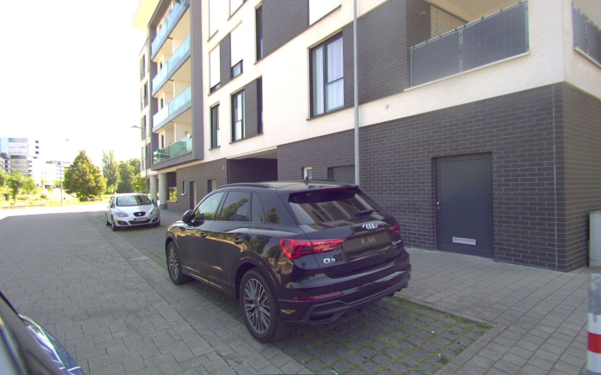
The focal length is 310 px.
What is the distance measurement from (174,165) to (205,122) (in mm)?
5258

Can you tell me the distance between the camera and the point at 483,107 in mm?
5919

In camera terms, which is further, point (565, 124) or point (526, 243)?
point (526, 243)

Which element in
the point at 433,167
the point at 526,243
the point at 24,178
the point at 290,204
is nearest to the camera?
the point at 290,204

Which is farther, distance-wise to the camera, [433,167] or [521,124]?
[433,167]

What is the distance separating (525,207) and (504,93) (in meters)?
2.01

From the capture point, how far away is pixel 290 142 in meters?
10.9

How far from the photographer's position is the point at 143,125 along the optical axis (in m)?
31.6

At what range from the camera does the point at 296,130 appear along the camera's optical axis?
1056 cm

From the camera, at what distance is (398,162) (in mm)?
7425

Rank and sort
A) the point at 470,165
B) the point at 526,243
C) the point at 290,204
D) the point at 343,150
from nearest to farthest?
1. the point at 290,204
2. the point at 526,243
3. the point at 470,165
4. the point at 343,150

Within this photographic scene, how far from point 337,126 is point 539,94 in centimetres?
472

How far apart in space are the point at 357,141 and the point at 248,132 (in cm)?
651

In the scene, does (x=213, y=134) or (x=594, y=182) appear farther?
(x=213, y=134)

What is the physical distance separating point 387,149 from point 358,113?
47.4 inches

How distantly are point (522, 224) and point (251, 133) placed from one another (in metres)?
10.1

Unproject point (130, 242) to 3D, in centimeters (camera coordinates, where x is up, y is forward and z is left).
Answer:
(-167, 953, 504)

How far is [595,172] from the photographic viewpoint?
556 cm

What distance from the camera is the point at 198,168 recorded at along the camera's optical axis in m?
18.2

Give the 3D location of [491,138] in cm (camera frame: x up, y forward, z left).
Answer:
(86, 580, -364)

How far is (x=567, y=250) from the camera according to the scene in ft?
16.2

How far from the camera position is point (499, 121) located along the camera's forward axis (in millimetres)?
5730

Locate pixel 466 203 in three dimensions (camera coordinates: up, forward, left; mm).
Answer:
(-332, 6312, -3442)
